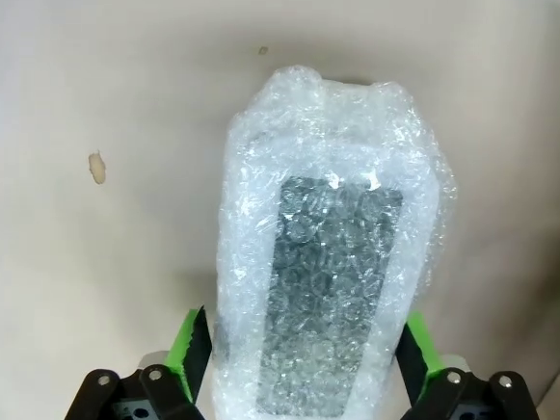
Operator: camera to the spot at pixel [173, 278] distance pls
Report lengths in m.
Robot: 0.176
Operator: Does the spot at pixel [415, 371] or the spot at pixel [277, 39] sit farther from the camera?
Robot: spot at pixel [277, 39]
Operator: Camera-to-spot at pixel [98, 161] range, in m?
Robot: 0.158
Operator: Is the spot at pixel [162, 117] or is the spot at pixel [326, 226] the farther one from the camera?
Robot: spot at pixel [162, 117]
Operator: How far off is the spot at pixel [287, 392] from whoever took this picture, in m?
Robot: 0.134
Operator: How much is the distance from the spot at pixel [162, 117] to the spot at pixel [287, 392], in m?
Robot: 0.135
